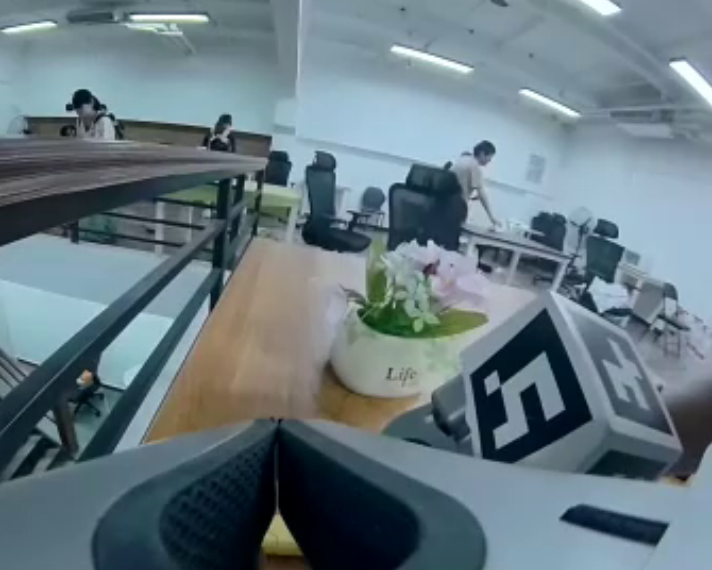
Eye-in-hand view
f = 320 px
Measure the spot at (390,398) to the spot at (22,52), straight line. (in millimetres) About 7777 mm.
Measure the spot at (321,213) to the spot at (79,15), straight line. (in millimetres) About 5257 mm.
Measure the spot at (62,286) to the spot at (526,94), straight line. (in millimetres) About 7292 mm.
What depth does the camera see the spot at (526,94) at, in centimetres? About 513.1 cm.
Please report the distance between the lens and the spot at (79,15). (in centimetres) About 284.7 cm.
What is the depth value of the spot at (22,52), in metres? About 2.943 m.
